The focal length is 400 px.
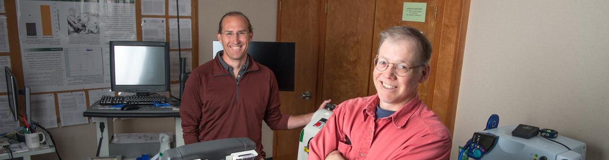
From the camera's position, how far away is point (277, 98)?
228 centimetres

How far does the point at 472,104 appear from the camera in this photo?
2.13 m

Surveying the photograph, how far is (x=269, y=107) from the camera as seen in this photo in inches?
89.0

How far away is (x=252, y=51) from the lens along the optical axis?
278cm

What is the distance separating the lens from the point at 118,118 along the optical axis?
326cm

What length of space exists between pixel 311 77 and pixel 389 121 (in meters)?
2.06

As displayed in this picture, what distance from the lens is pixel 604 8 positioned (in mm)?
1500

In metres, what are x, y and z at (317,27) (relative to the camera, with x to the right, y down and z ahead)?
(0.11, -0.42, 3.21)

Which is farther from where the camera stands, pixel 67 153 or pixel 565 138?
pixel 67 153

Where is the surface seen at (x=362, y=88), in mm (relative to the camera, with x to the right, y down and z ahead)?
(413, 60, 2840)

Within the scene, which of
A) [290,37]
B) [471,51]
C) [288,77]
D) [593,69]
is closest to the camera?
[593,69]

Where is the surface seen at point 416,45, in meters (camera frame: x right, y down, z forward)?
(0.34, -0.11, 1.22)

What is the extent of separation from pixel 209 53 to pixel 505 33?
235 cm

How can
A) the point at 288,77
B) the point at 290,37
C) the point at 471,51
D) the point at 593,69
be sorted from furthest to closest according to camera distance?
the point at 290,37 > the point at 288,77 > the point at 471,51 > the point at 593,69

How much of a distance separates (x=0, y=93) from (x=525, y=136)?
10.6ft

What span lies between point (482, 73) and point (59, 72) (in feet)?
9.45

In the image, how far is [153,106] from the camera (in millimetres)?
2838

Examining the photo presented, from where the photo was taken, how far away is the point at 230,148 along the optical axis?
45.6 inches

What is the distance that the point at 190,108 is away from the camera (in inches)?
80.9

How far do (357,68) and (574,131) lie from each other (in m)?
1.46

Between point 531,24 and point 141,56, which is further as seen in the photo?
point 141,56

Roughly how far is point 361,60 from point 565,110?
54.3 inches
